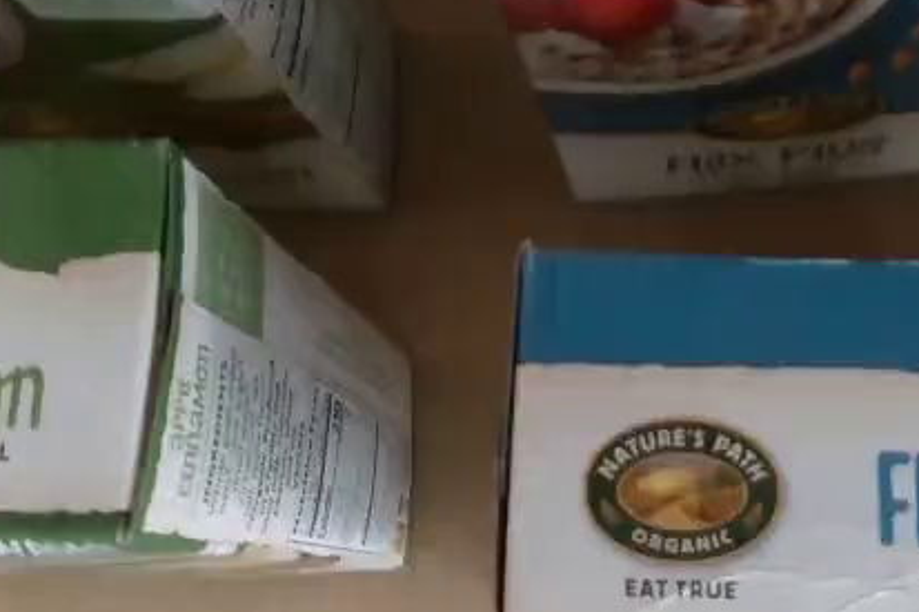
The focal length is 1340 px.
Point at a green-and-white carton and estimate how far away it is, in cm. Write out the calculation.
Position in the image: (132, 381)
Endpoints: (151, 555), (159, 143)
Span in the image = √((159 - 151)² + (555 - 143)²) = 412 px
True span ≈ 6.8 cm
Distance from the camera = focal length × true span / span in the image = 1340 × 6.8 / 412 = 22.1 cm
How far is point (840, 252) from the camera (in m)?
0.418
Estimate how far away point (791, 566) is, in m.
0.200
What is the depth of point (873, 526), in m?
0.201
